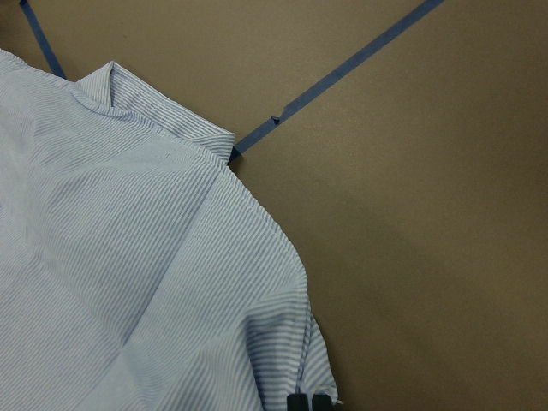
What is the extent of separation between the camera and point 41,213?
11.29 inches

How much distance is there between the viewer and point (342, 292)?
0.762 feet

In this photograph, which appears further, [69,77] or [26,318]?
[69,77]

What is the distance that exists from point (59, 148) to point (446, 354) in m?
0.296

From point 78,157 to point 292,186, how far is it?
0.161 metres

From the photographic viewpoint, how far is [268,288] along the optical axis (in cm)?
21.4

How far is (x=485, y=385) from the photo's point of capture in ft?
0.643

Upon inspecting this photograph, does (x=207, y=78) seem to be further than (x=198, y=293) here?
Yes

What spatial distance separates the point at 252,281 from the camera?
0.219 metres

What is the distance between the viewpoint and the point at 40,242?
287mm

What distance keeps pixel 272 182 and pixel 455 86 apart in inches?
5.38

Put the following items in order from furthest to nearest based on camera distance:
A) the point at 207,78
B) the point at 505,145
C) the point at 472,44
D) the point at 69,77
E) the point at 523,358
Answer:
the point at 69,77, the point at 207,78, the point at 472,44, the point at 505,145, the point at 523,358

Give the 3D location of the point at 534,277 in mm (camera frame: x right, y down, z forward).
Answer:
(136, 39, 207)

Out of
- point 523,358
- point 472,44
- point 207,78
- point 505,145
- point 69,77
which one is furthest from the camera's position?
point 69,77

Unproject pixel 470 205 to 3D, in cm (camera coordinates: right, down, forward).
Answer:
(11.3, 0.1, 22.9)

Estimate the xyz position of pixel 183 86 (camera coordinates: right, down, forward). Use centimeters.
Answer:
(-7.7, -10.0, 33.4)

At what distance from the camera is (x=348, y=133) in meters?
0.270

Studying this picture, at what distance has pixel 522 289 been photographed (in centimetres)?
20.6

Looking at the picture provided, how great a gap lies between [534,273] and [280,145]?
0.172 metres

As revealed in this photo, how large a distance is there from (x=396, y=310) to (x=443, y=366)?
36mm

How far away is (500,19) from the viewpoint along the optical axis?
0.890 feet

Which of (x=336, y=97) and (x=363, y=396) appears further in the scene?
(x=336, y=97)

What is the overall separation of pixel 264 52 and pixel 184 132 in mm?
95
